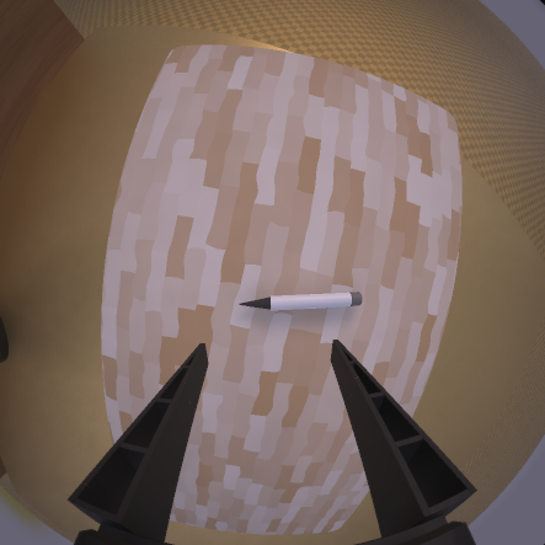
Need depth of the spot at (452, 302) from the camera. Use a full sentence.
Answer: In this image, the depth of the spot at (452, 302) is roughly 21.5cm.
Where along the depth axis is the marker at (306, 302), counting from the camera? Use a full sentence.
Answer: Relative to the camera, the marker at (306, 302) sits at a depth of 19.0cm.
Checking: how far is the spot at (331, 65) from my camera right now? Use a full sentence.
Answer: The estimated depth of the spot at (331, 65) from the camera is 18.9cm.
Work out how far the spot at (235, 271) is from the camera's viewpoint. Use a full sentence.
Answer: The range from the camera to the spot at (235, 271) is 19.6cm.
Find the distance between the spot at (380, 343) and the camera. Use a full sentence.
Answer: The z-distance from the camera to the spot at (380, 343) is 21.0cm.
